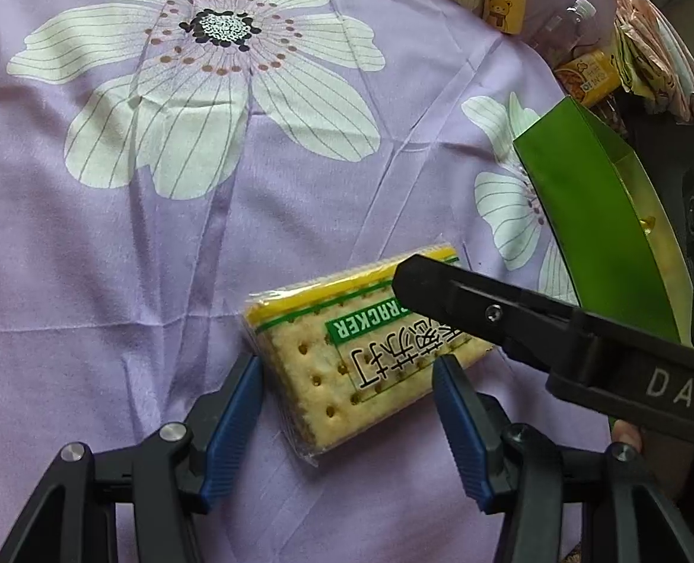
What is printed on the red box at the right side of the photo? The box at the right is green, not red, and no printing can be seen on its outside.
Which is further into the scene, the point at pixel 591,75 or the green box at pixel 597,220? Farther: the point at pixel 591,75
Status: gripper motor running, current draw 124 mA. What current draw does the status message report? The reported current draw is 124 mA.
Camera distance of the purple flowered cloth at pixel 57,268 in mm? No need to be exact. Somewhere near 98 millimetres.
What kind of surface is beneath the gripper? A purple cloth with white flowers
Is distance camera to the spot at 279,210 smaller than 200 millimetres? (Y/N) Y
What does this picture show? A black gripper with blue finger pads is positioned around a clear-wrapped packet of crackers on a floral cloth, with a green box nearby.
